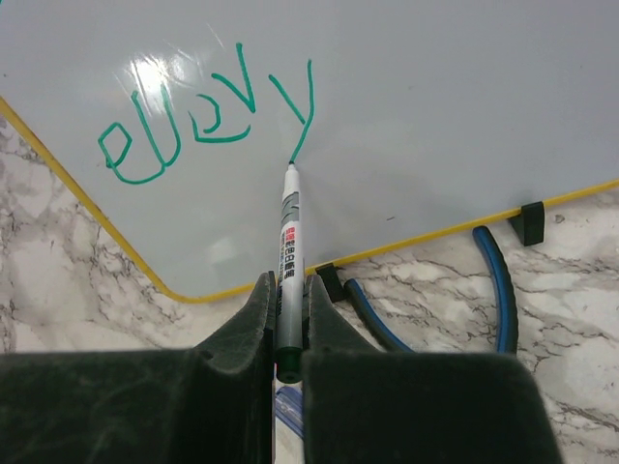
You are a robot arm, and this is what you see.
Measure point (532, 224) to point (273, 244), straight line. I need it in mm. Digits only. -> 172
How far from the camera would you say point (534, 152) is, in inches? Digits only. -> 8.8
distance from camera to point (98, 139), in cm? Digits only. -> 20.3
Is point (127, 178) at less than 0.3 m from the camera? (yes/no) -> yes
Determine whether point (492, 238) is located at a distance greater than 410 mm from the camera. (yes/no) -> no
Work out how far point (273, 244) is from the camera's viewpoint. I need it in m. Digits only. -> 0.256
